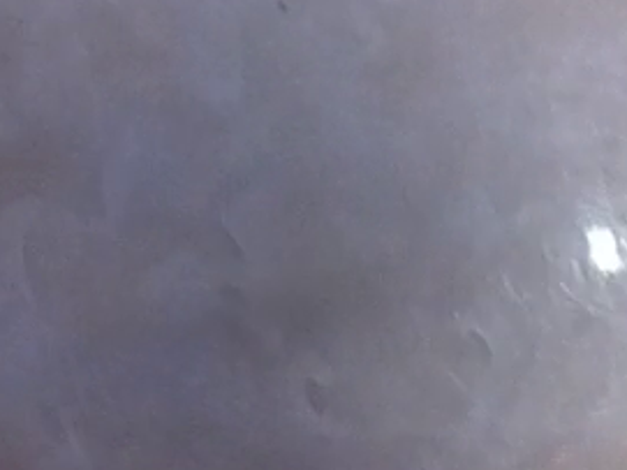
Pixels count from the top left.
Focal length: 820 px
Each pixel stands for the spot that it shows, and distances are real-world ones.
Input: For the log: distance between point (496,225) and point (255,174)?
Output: around 48mm
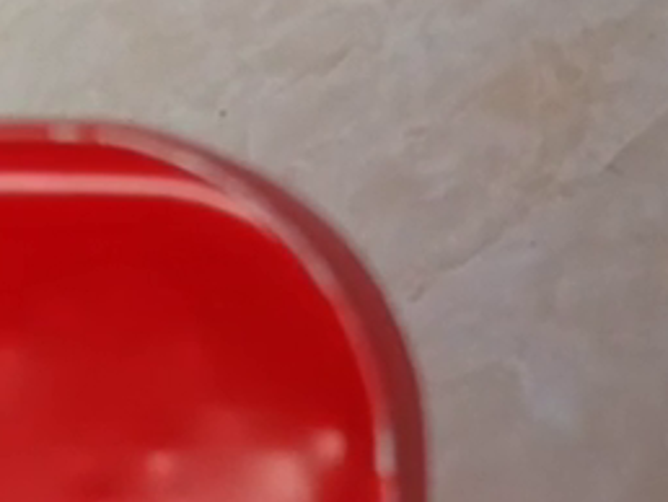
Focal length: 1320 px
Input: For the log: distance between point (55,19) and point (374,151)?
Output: around 158mm
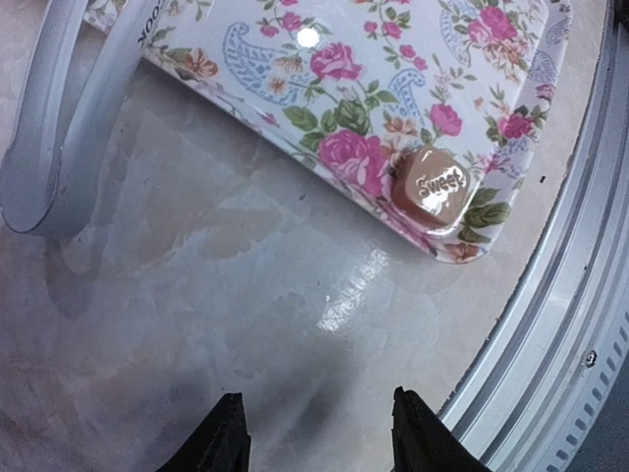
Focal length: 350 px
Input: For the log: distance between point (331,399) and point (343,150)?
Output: around 91mm
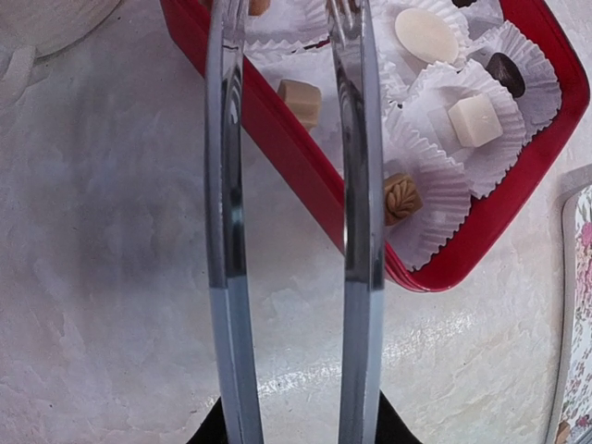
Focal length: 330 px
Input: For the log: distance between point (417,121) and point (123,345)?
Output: around 198mm
